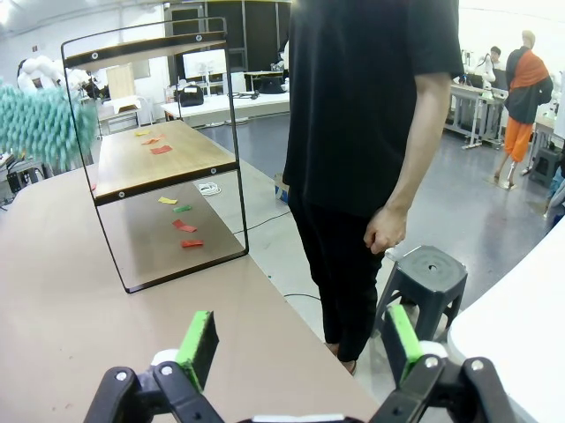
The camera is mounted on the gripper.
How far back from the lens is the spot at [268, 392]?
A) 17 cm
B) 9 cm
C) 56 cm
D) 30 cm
D

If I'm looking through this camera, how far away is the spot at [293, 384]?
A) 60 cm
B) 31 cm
B

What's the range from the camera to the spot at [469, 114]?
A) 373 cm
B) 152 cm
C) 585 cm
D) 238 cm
A

